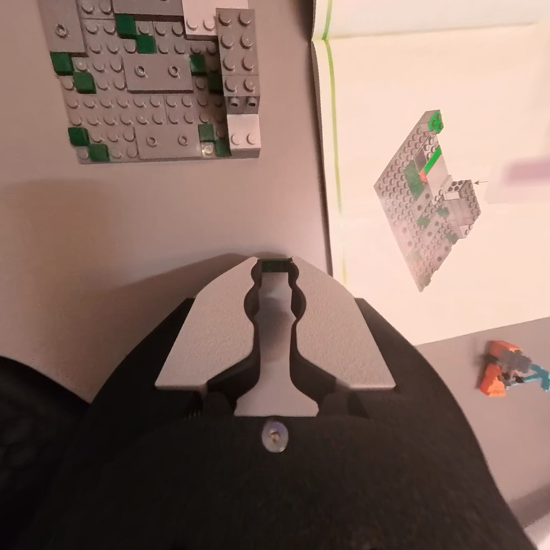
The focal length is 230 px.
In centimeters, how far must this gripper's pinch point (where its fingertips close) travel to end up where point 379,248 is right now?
7.1

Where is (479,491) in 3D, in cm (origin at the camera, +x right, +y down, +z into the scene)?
(4.0, 4.2, 4.5)

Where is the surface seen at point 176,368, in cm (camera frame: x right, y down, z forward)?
(-2.9, 2.7, 6.8)

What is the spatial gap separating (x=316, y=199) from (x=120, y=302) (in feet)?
0.45

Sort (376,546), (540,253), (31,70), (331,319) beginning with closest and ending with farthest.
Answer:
(376,546) → (331,319) → (31,70) → (540,253)

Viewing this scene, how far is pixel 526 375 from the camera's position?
0.20m

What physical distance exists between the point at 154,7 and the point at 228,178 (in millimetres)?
83

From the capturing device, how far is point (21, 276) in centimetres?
13.2

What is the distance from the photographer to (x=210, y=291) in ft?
0.32

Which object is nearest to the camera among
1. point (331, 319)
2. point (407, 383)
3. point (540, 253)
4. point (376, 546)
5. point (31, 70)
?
point (376, 546)

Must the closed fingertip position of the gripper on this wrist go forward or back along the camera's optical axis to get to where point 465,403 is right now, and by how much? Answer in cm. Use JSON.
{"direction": "forward", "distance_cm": 4.9}

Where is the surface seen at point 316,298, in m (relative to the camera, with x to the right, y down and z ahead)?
(0.017, 0.010, 0.095)

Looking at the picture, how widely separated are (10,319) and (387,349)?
201mm

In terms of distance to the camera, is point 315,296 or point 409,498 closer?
point 409,498

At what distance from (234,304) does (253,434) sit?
1.92 inches

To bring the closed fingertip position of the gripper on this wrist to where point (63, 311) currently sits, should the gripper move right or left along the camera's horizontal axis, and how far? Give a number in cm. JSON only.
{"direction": "left", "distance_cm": 12.7}

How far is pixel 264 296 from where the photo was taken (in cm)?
15.3

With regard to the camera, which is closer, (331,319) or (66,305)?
(331,319)

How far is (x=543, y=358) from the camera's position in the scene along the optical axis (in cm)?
19.5

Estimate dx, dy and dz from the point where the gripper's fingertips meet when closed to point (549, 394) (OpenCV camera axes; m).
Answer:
(0.243, 0.114, 0.060)

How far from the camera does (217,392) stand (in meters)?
0.07

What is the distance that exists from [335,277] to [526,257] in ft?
0.49

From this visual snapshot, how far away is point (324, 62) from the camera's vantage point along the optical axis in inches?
4.99

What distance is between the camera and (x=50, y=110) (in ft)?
0.39

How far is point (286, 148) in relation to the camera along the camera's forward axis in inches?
5.44

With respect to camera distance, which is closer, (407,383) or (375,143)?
(407,383)

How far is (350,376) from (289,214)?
0.345ft
